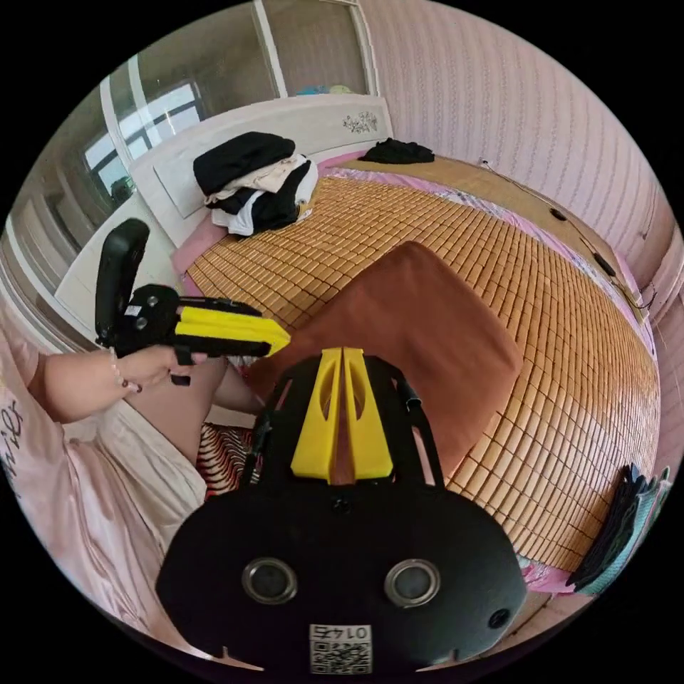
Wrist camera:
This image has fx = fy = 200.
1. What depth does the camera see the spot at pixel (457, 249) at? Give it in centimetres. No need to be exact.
43 centimetres or so.
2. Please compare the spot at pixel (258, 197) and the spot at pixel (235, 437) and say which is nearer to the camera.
Pretty sure it's the spot at pixel (235, 437).
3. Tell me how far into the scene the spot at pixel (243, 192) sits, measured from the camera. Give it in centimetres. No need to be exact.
Approximately 44 centimetres.
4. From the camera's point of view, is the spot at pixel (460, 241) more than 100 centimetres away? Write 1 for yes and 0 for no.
0
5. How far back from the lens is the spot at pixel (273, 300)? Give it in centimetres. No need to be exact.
I'd estimate 41 centimetres.
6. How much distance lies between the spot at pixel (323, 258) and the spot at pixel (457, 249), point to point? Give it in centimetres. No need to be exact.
34 centimetres or so.
